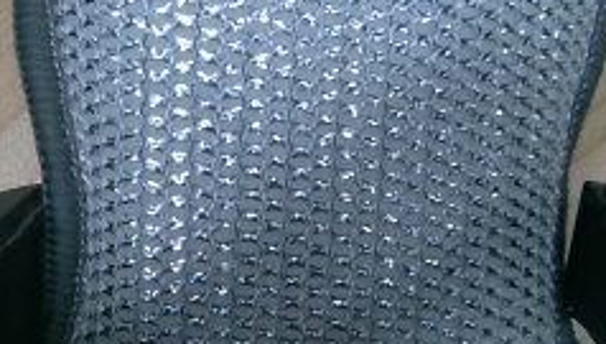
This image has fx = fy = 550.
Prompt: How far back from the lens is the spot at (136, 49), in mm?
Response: 74 millimeters

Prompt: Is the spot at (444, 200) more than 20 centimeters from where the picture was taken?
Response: No

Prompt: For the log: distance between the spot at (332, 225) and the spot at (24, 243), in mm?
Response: 43 millimeters

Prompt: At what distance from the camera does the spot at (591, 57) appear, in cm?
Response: 8.5 centimeters

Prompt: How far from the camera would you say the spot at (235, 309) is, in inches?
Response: 3.0 inches

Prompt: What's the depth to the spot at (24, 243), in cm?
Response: 7.2 centimeters

